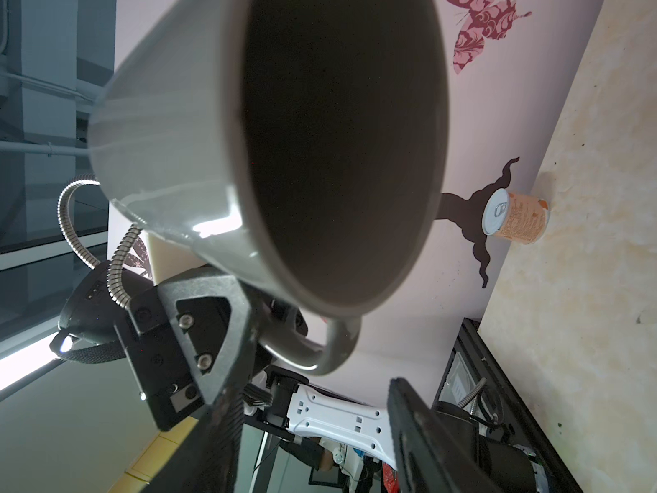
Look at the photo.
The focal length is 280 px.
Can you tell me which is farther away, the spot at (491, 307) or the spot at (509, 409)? spot at (491, 307)
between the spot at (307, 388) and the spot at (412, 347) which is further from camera spot at (412, 347)
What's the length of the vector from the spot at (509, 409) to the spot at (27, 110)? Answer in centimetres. 256.3
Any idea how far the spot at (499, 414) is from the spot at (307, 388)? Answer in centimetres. 29.1
